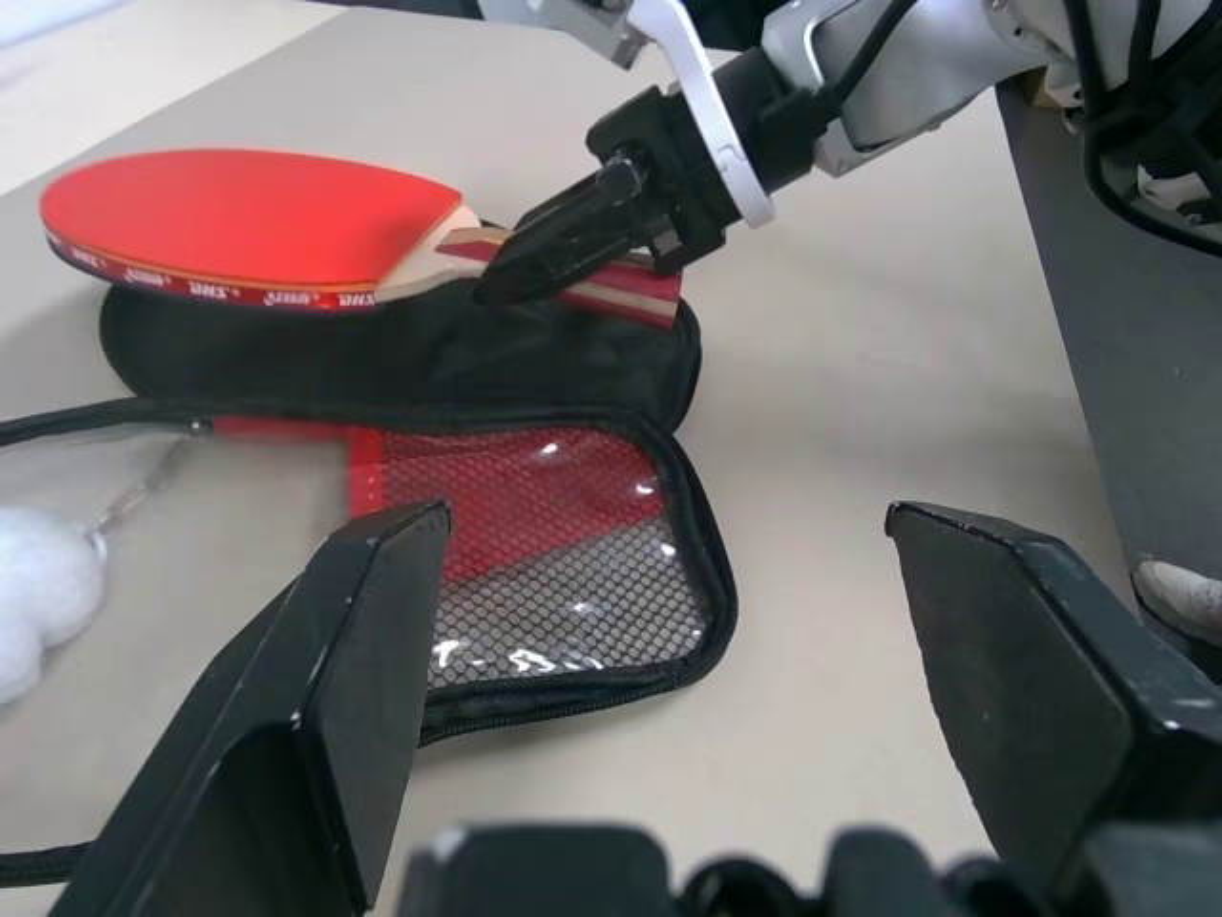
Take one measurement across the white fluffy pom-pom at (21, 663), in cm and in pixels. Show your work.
Physical size ≈ 2.3 cm
Edges: (21, 618), (21, 696)
Apparent size = 696 − 618 = 78 px
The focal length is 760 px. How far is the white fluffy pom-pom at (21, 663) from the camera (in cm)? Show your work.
Depth = focal length × physical size / apparent size = 760 × 2.3 / 78 = 22.4 cm
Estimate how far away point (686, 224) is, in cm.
27.8
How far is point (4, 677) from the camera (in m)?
0.21
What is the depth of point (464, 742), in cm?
21.6
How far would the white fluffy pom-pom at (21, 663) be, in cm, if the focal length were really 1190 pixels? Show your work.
Depth = focal length × physical size / apparent size = 1190 × 2.3 / 78 = 35.1 cm
